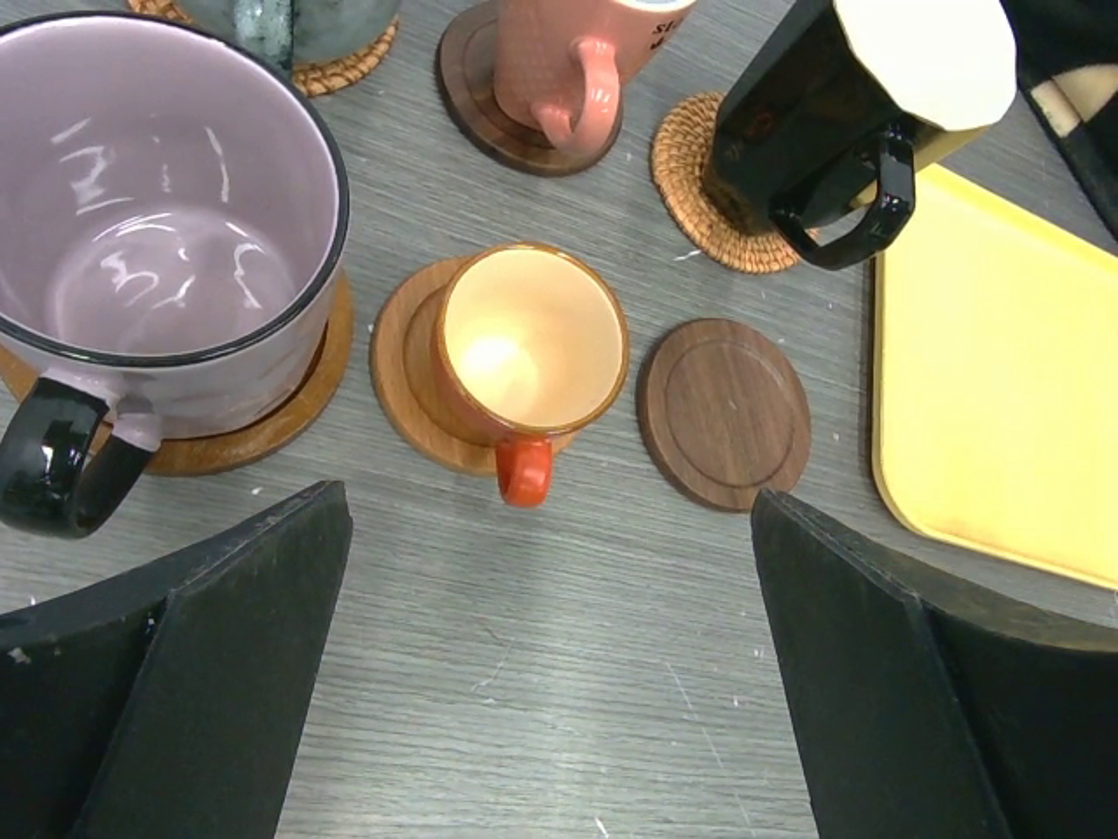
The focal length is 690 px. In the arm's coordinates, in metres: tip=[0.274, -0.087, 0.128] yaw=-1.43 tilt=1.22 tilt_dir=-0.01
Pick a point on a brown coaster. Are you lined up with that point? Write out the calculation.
Brown coaster: pixel (724, 418)
Spot straight below the gripper: (429, 555)
Offset right in the image ≈ 0.125 m
Offset up in the image ≈ 0.066 m
Image right, in the arm's axes = (cos(yaw), sin(yaw)) = (cos(-1.43), sin(-1.43)) = (0.140, -0.990)
Image up, in the arm's axes = (-sin(yaw), cos(yaw)) = (0.990, 0.140)
Move = offset right × image right + offset up × image up = 0.125 × (0.140, -0.990) + 0.066 × (0.990, 0.140) = (0.083, -0.115) m
Target = tip + move = (0.274, -0.087) + (0.083, -0.115) = (0.357, -0.202) m
Length of the move = √(0.083² + (-0.115)²) = 0.142 m
Lined up (within 0.02 m)? 0.142 ≥ 0.02, so no
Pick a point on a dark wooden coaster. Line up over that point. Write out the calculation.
Dark wooden coaster: pixel (467, 48)
Spot straight below the gripper: (429, 555)
Offset right in the image ≈ -0.003 m
Offset up in the image ≈ 0.219 m
Image right, in the arm's axes = (cos(yaw), sin(yaw)) = (cos(-1.43), sin(-1.43)) = (0.140, -0.990)
Image up, in the arm's axes = (-sin(yaw), cos(yaw)) = (0.990, 0.140)
Move = offset right × image right + offset up × image up = -0.003 × (0.140, -0.990) + 0.219 × (0.990, 0.140) = (0.216, 0.034) m
Target = tip + move = (0.274, -0.087) + (0.216, 0.034) = (0.490, -0.053) m
Length of the move = √(0.216² + 0.034²) = 0.219 m
Lined up to begin with (within 0.02 m)? 0.219 ≥ 0.02, so no
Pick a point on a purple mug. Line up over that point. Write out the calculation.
Purple mug: pixel (177, 191)
Spot straight below the gripper: (429, 555)
Offset right in the image ≈ -0.096 m
Offset up in the image ≈ 0.100 m
Image right, in the arm's axes = (cos(yaw), sin(yaw)) = (cos(-1.43), sin(-1.43)) = (0.140, -0.990)
Image up, in the arm's axes = (-sin(yaw), cos(yaw)) = (0.990, 0.140)
Move = offset right × image right + offset up × image up = -0.096 × (0.140, -0.990) + 0.100 × (0.990, 0.140) = (0.086, 0.109) m
Target = tip + move = (0.274, -0.087) + (0.086, 0.109) = (0.360, 0.022) m
Length of the move = √(0.086² + 0.109²) = 0.139 m
Lined up to begin with (within 0.02 m)? 0.139 ≥ 0.02, so no
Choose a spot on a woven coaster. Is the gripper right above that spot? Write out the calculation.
Woven coaster: pixel (324, 77)
Spot straight below the gripper: (429, 555)
Offset right in the image ≈ -0.059 m
Offset up in the image ≈ 0.183 m
Image right, in the arm's axes = (cos(yaw), sin(yaw)) = (cos(-1.43), sin(-1.43)) = (0.140, -0.990)
Image up, in the arm's axes = (-sin(yaw), cos(yaw)) = (0.990, 0.140)
Move = offset right × image right + offset up × image up = -0.059 × (0.140, -0.990) + 0.183 × (0.990, 0.140) = (0.173, 0.084) m
Target = tip + move = (0.274, -0.087) + (0.173, 0.084) = (0.447, -0.003) m
Length of the move = √(0.173² + 0.084²) = 0.192 m
Lined up (within 0.02 m)? 0.192 ≥ 0.02, so no
